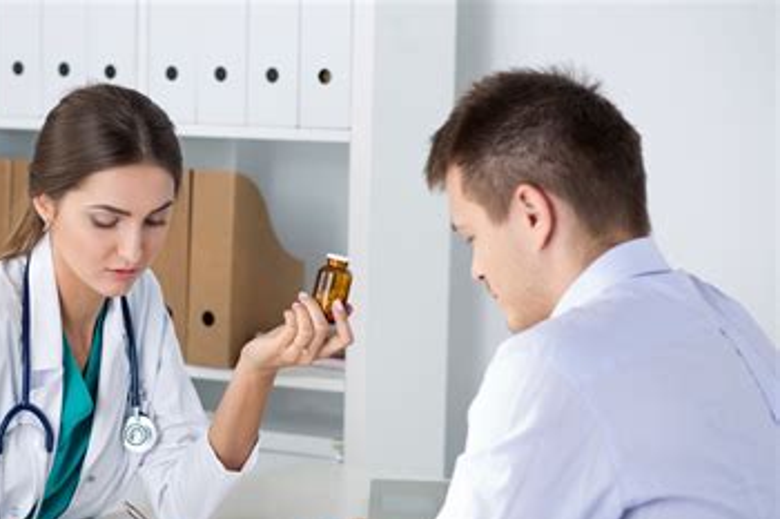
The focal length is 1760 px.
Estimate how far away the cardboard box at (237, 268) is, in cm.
341.4
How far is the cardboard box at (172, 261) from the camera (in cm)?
344.9
